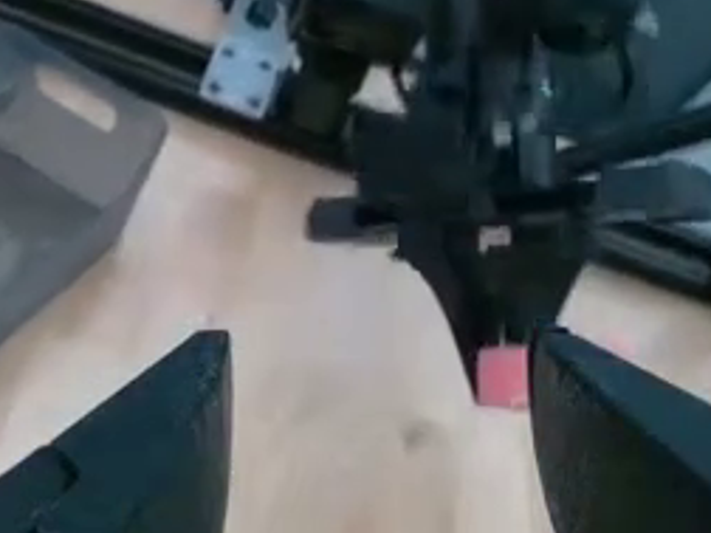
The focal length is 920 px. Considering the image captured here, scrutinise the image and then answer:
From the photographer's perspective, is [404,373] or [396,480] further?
[404,373]

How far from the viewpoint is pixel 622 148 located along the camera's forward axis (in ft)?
2.126

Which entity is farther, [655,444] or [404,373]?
[404,373]

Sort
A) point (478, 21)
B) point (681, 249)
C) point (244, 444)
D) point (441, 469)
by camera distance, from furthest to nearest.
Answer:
point (681, 249), point (441, 469), point (244, 444), point (478, 21)

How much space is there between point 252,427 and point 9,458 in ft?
0.409

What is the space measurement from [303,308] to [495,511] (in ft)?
0.524

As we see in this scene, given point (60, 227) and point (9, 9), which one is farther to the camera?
point (9, 9)

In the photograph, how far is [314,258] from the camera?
0.596 metres

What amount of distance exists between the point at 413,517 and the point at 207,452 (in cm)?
41.7

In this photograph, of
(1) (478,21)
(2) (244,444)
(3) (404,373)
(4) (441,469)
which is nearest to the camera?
(1) (478,21)

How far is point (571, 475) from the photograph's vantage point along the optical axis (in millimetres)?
96

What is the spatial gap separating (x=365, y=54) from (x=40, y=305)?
0.289 m

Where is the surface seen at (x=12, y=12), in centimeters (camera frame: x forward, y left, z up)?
(64.1, 25.1, 18.6)

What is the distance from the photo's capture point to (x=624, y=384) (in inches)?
3.57

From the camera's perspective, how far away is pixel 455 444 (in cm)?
53.2

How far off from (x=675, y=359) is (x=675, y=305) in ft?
0.201

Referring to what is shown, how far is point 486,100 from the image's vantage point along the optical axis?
37.7 centimetres

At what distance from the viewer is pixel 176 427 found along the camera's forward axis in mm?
79

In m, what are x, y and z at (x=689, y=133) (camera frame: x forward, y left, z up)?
(0.640, -0.229, 0.092)

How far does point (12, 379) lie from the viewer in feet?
1.464

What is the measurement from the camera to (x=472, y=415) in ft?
1.819

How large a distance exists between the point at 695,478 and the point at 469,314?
0.336 meters

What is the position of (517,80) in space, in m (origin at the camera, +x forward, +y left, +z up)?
(0.387, -0.068, 0.079)
